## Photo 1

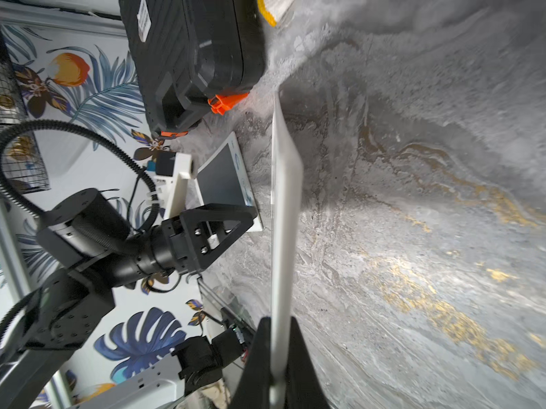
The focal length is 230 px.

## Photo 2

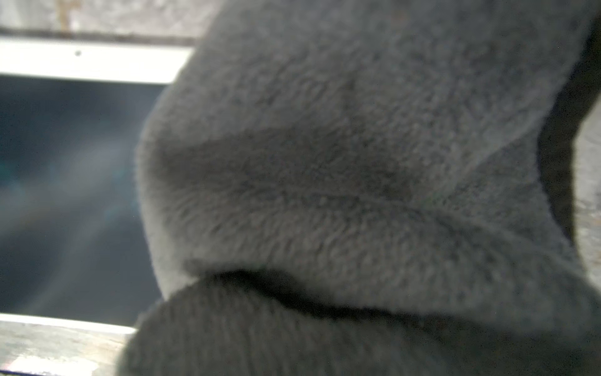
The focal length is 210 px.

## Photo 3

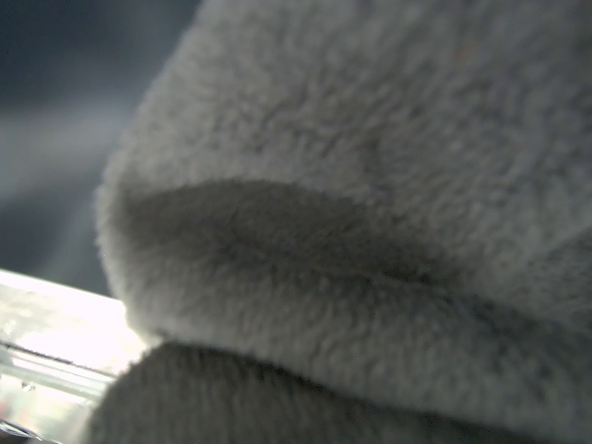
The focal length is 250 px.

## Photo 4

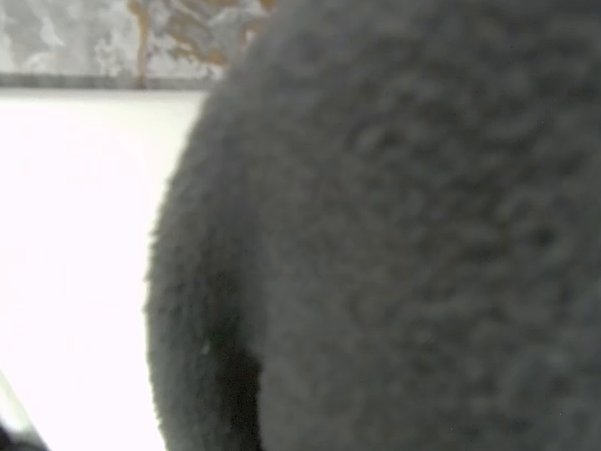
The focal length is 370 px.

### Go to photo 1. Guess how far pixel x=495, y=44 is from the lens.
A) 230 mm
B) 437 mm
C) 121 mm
C) 121 mm

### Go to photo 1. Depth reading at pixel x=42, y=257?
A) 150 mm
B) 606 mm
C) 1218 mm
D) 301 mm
B) 606 mm

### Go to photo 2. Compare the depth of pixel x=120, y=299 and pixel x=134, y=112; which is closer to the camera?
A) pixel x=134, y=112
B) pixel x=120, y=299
A) pixel x=134, y=112

